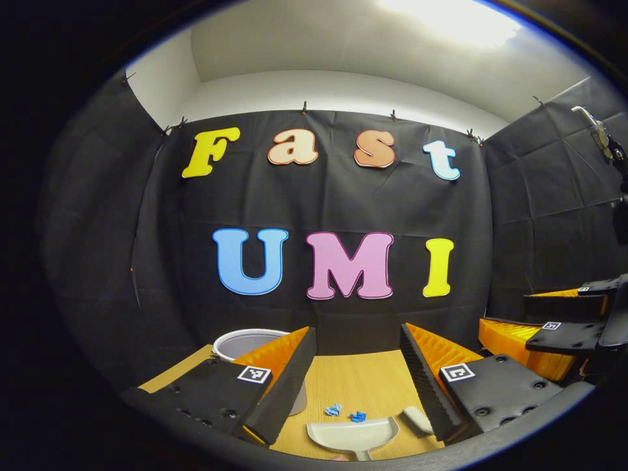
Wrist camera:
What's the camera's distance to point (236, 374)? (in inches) 2.5 inches.
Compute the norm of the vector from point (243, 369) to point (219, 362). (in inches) 0.5 inches.
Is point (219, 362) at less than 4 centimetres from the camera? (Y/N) N.
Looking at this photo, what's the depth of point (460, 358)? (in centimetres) 6.6 centimetres.
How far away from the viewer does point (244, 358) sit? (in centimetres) 8.9 centimetres.
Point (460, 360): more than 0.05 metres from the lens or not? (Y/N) Y.
